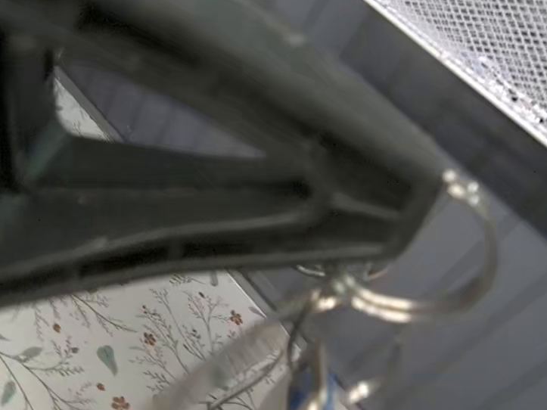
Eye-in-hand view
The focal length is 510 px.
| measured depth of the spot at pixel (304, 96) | 2.2 inches |
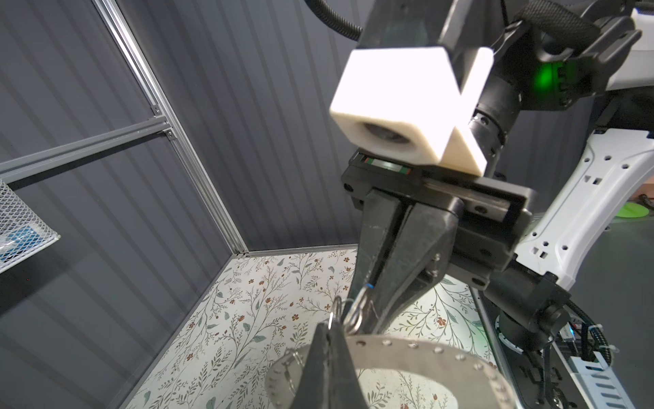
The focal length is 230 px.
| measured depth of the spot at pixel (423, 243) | 4.4 inches |
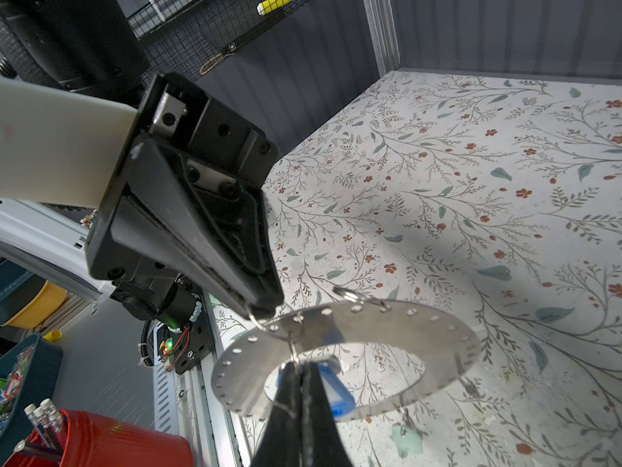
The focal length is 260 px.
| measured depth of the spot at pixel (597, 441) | 8.5 inches |
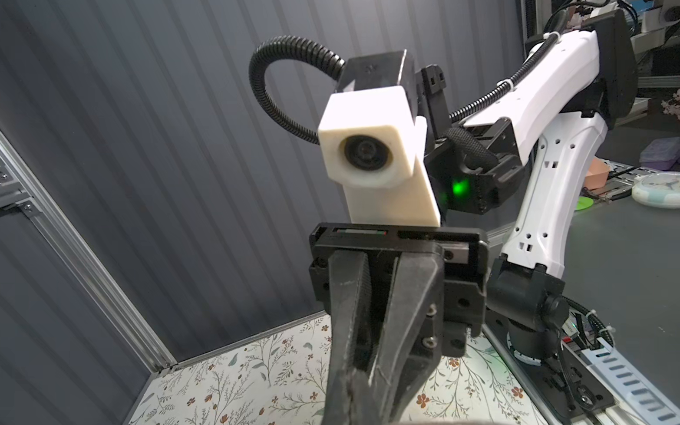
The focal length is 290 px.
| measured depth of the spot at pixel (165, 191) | 24.2 inches |
